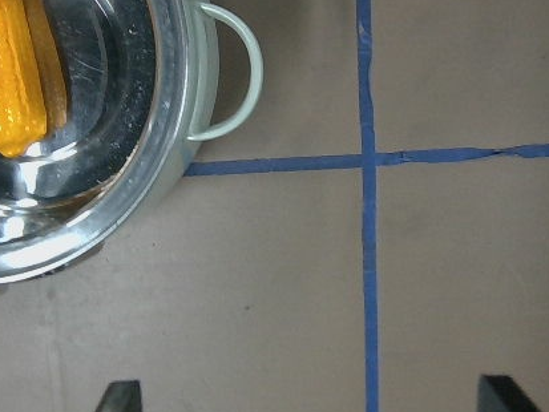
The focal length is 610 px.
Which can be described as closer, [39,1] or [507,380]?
[507,380]

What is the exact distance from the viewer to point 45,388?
19.09 inches

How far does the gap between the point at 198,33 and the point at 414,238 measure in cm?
23.1

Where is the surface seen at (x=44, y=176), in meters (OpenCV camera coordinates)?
(-0.150, -0.019, 0.397)

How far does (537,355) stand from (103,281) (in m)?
0.33

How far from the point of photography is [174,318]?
470 millimetres

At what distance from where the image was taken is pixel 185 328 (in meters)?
0.47

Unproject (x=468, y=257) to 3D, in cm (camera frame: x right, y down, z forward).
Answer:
(14.2, 3.7, 45.6)

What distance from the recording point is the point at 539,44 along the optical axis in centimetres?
41.9

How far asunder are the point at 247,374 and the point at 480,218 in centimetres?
21.0

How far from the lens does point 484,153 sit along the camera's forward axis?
1.437ft

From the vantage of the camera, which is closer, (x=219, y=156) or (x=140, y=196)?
(x=140, y=196)

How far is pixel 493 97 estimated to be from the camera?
42.8cm

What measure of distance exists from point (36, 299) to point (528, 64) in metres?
0.40

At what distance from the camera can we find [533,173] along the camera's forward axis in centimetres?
44.1

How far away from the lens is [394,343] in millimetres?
472

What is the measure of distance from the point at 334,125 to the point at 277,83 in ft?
0.17

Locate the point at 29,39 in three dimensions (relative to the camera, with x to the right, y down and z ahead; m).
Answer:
(-0.149, -0.101, 0.366)

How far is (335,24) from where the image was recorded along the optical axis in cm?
41.9

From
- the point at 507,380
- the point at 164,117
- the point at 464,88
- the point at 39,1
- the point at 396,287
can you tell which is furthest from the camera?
the point at 396,287

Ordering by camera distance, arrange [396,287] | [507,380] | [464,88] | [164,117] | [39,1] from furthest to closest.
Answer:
[396,287] → [464,88] → [39,1] → [164,117] → [507,380]

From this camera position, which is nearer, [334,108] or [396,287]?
[334,108]

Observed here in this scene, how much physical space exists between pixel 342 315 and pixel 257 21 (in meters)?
0.22
